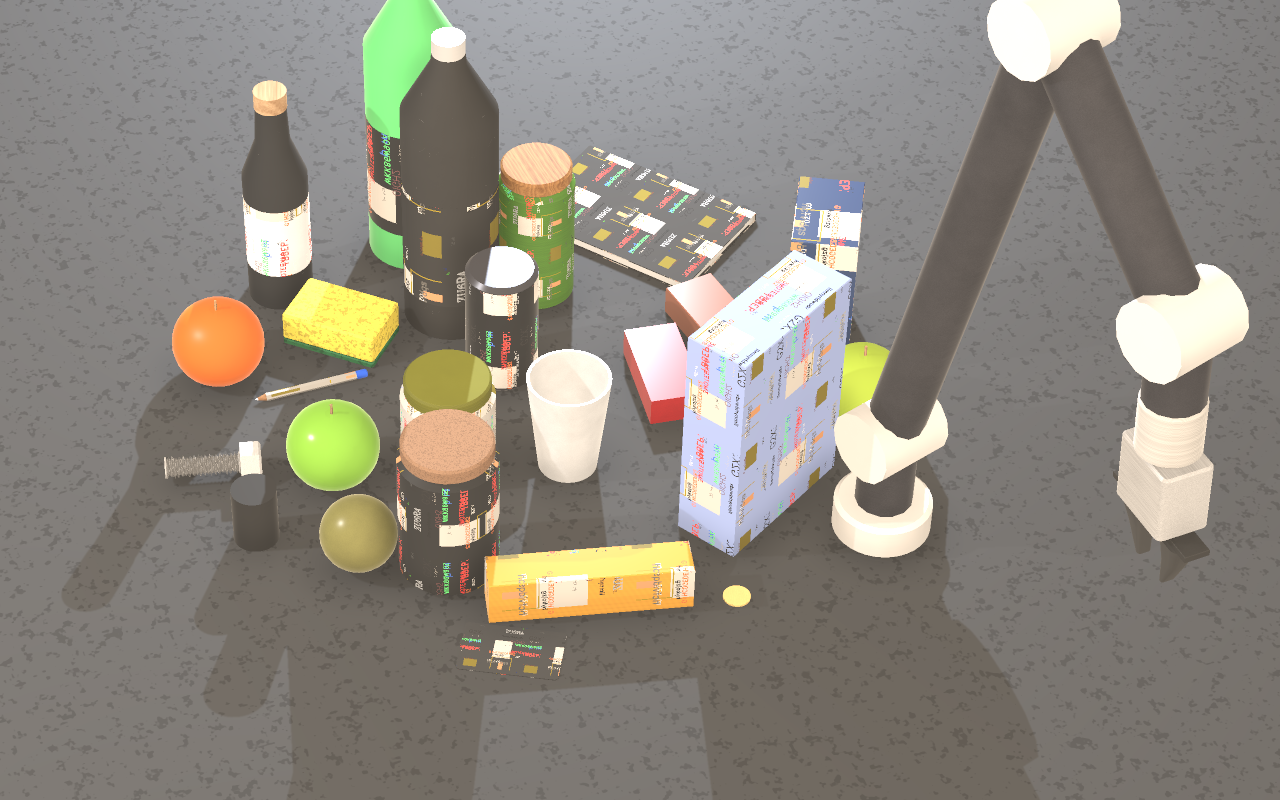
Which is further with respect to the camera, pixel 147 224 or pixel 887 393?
pixel 147 224

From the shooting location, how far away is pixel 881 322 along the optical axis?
299.8 cm

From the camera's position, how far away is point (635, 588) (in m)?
2.693

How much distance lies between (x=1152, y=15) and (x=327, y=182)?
901 millimetres

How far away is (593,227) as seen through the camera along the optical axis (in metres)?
3.074

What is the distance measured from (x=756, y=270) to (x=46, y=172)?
0.701m

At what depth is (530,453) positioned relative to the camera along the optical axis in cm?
285.2

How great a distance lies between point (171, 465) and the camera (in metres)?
2.796

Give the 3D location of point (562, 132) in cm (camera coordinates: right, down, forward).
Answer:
(-7.7, -26.7, 319.8)

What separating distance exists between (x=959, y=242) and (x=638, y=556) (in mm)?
412

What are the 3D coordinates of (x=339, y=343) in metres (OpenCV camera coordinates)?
(-0.274, -0.052, 2.924)

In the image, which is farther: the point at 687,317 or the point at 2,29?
the point at 2,29

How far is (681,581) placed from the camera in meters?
2.695

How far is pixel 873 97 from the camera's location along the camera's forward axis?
10.684ft

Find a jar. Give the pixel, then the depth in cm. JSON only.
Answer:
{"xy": [540, 214], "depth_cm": 291.3}

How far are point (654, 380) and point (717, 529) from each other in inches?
7.57

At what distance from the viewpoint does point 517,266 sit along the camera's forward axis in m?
2.853

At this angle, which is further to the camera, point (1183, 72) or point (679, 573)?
point (1183, 72)

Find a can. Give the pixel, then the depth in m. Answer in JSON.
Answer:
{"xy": [502, 313], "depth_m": 2.845}
